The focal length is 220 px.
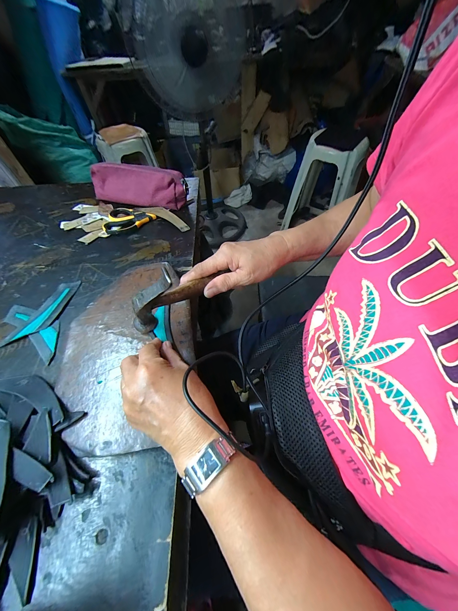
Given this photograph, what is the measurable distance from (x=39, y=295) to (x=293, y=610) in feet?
1.596

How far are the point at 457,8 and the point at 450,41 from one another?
0.286 feet

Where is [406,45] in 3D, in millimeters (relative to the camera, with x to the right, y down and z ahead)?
(798, -1169, 1005)

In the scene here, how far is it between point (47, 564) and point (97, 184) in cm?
63.0

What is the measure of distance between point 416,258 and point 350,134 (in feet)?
5.569

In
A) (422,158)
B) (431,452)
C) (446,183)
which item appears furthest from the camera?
(422,158)

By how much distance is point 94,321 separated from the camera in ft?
1.077

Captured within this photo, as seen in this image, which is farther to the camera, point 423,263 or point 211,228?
point 211,228

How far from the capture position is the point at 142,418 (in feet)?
0.673

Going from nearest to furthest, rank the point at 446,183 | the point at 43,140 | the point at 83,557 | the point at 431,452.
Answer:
the point at 431,452 → the point at 446,183 → the point at 83,557 → the point at 43,140

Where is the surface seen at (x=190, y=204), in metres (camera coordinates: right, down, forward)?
(-0.088, -0.233, 0.517)

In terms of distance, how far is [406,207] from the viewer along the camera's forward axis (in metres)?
0.171

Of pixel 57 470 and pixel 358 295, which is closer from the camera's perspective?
pixel 358 295

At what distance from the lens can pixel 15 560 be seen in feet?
0.663

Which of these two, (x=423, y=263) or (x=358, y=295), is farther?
(x=358, y=295)

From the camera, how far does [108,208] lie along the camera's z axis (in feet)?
1.704

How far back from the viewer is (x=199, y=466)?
7.15 inches

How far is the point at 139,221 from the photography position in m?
0.471

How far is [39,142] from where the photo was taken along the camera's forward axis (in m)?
1.353

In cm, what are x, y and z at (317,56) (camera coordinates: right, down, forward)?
(49.2, -139.3, 125.0)

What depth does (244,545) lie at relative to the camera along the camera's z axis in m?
0.156

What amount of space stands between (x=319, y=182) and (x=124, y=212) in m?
1.526

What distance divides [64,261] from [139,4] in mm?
1543
